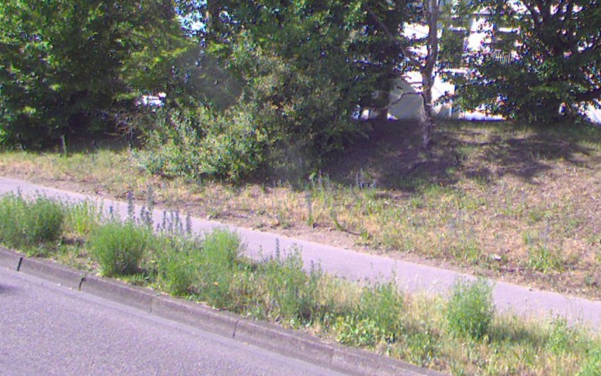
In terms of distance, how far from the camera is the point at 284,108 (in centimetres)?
1469

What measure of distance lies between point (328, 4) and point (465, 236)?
9.11 metres

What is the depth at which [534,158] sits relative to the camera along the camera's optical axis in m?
13.2

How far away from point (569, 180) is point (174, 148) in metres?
7.25

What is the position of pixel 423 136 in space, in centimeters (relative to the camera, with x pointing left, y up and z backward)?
(-238, 95, -1418)

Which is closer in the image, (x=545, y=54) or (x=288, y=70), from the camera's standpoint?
(x=288, y=70)

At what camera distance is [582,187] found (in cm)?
1183

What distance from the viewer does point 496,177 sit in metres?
12.8

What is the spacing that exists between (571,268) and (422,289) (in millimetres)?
2635

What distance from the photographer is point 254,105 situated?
45.3ft

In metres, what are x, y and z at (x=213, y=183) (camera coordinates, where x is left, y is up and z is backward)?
(1.60, 0.10, -14.30)

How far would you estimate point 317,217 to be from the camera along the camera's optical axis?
11.9 meters

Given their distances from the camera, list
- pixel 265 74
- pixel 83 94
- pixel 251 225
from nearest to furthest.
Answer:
pixel 251 225 → pixel 265 74 → pixel 83 94

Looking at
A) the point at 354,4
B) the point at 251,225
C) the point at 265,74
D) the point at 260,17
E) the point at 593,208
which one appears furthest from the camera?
the point at 260,17

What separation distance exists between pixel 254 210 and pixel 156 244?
185 inches

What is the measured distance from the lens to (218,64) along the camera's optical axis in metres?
14.6

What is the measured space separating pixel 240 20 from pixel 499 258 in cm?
864

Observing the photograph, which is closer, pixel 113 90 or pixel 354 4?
pixel 354 4

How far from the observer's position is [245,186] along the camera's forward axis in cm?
1402

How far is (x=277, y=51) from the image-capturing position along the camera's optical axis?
1456 cm

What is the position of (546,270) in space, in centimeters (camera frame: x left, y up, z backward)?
(-320, -103, -946)

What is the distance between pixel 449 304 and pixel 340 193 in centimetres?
610
